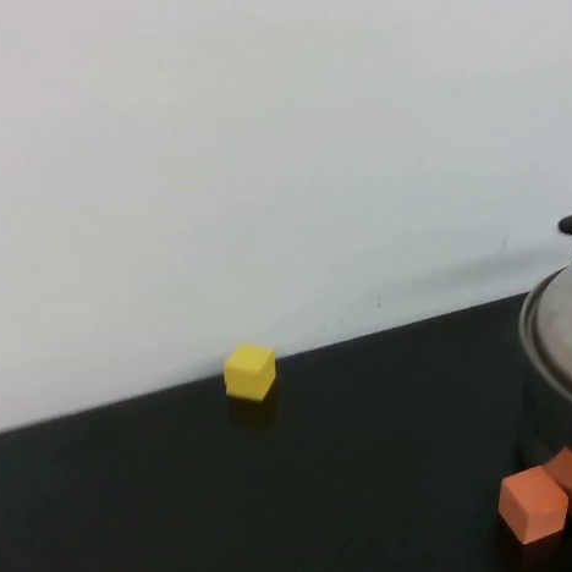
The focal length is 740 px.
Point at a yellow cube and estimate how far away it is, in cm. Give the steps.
Position in the image: (248, 373)
Edges: (247, 400), (253, 344)
Span in pixels = sqrt((253 - 247)**2 + (400 - 344)**2) = 56 px
True span ~ 5.2 cm
Depth = focal length * true span / span in pixels = 740 * 5.2 / 56 = 68.7 cm
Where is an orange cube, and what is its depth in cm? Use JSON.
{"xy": [532, 504], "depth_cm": 54.0}
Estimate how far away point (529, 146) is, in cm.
72.2
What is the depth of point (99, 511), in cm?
58.1
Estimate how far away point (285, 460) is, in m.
0.621
